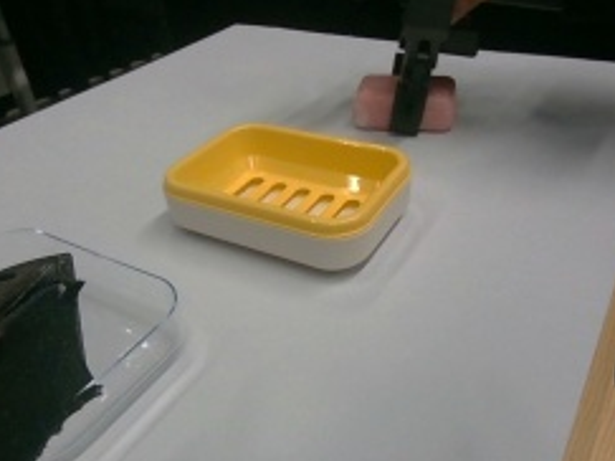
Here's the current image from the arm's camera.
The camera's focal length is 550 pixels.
If something struck the soap seen at (441, 100) on its right as seen in the photo, would the soap seen at (441, 100) move toward the edge or the middle of the frame?
The middle.
If this photo were printed on thin paper and viewed from the front, which side would the soap seen at (441, 100) be on, right or left?
Right.
